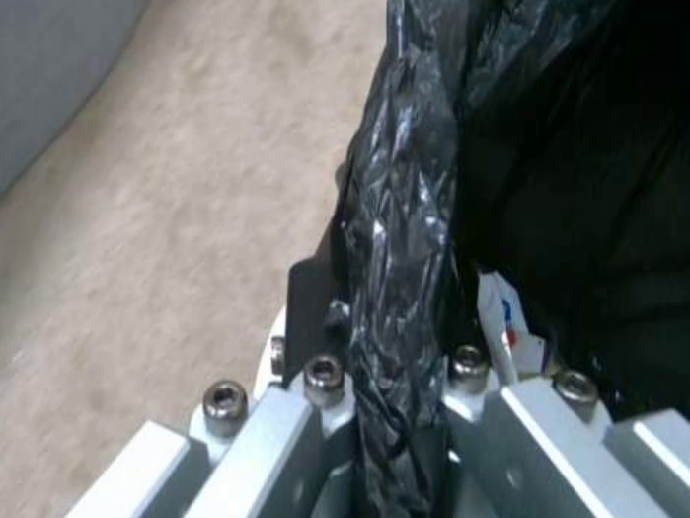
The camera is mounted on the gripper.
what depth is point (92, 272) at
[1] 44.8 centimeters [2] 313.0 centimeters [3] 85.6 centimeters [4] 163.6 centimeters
[1] 44.8 centimeters
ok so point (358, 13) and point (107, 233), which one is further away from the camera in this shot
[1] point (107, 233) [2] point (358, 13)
[2] point (358, 13)
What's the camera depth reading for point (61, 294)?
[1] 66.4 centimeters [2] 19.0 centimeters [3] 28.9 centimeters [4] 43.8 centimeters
[4] 43.8 centimeters
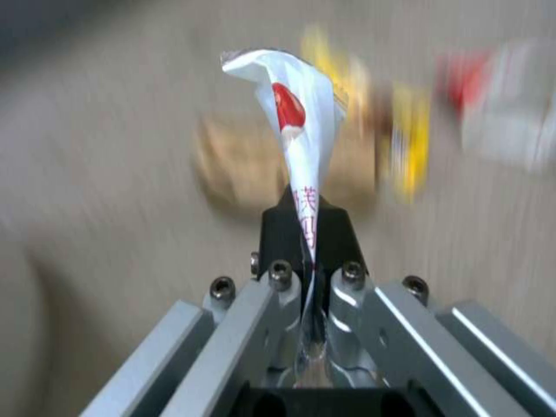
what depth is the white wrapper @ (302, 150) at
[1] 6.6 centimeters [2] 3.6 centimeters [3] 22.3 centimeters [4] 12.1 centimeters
[4] 12.1 centimeters
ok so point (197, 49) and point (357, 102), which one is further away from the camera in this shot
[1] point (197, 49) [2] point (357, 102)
[1] point (197, 49)
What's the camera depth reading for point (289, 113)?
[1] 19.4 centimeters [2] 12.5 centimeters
[2] 12.5 centimeters
